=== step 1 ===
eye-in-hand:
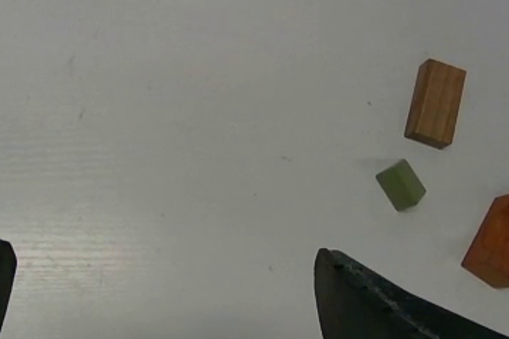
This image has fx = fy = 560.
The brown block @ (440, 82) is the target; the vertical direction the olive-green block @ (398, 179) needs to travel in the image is up.
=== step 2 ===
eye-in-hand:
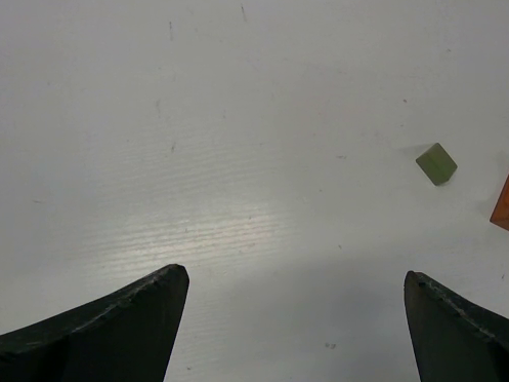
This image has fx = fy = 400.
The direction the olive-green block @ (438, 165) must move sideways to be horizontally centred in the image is left.
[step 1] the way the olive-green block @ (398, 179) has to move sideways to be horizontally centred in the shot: left.
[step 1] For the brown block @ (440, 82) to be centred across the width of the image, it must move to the left.
